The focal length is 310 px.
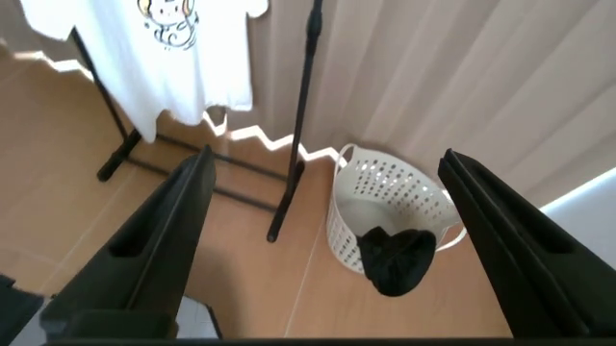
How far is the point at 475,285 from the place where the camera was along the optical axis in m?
1.290

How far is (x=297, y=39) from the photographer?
40.16 inches

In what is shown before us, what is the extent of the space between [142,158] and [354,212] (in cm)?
95.8

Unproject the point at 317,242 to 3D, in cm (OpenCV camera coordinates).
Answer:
(3.8, 27.6, 126.9)

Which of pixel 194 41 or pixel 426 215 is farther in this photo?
pixel 426 215

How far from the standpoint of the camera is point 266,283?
3.782ft

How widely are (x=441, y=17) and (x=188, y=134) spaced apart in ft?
3.758

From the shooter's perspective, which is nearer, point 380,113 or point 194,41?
point 194,41

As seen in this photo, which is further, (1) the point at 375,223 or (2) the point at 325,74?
(1) the point at 375,223

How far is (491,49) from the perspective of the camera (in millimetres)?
839

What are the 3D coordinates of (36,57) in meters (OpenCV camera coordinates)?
(-1.387, -0.601, 1.561)

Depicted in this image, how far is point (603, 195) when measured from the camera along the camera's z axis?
3.445 ft

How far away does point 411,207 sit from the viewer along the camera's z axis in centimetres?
124.0

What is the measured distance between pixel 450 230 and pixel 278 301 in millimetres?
651

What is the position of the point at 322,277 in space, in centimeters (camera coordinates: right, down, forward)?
(5.8, 39.4, 119.6)

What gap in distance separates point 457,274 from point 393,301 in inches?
12.82

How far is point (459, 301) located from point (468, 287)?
81mm

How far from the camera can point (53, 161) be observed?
1286 mm

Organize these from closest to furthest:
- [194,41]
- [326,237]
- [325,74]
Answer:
1. [194,41]
2. [325,74]
3. [326,237]

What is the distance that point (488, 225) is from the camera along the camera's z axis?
14.2 centimetres

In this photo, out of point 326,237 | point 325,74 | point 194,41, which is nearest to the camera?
point 194,41

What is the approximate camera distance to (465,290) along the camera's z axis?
49.78 inches

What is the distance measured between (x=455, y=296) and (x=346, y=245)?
0.560m
